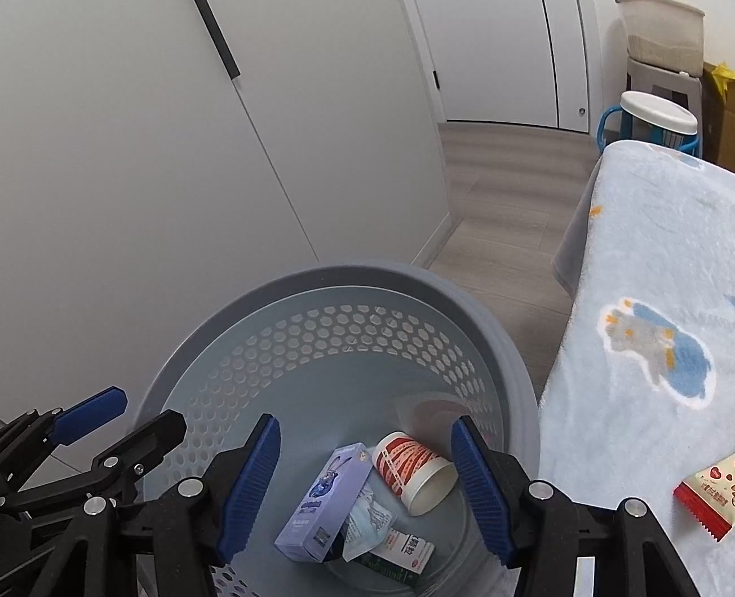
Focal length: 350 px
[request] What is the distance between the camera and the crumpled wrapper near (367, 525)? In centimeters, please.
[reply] 29.5
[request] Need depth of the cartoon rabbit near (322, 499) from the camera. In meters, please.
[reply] 0.302
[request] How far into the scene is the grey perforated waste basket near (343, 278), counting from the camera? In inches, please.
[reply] 10.1
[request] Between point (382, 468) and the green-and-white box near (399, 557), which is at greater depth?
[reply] point (382, 468)
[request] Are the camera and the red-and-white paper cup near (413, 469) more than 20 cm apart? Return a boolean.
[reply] True
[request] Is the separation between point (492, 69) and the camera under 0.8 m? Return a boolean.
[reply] False
